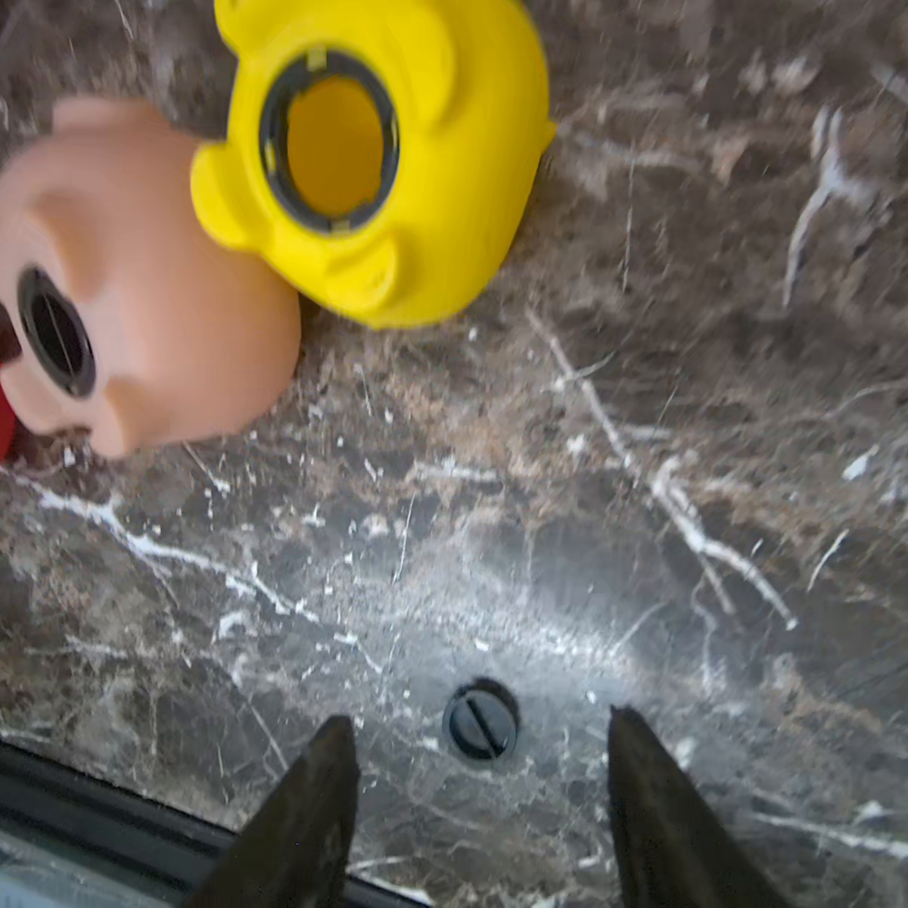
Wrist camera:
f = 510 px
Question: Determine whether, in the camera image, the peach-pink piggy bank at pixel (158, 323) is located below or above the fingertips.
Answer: Above.

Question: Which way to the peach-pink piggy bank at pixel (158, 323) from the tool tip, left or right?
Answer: Left.

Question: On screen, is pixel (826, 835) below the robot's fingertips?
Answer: Yes.

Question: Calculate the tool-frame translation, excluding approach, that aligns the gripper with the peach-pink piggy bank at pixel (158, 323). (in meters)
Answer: 0.109 meters left, 0.048 meters up.

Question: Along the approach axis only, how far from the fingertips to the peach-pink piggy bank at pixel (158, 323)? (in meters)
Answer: 0.105 meters.

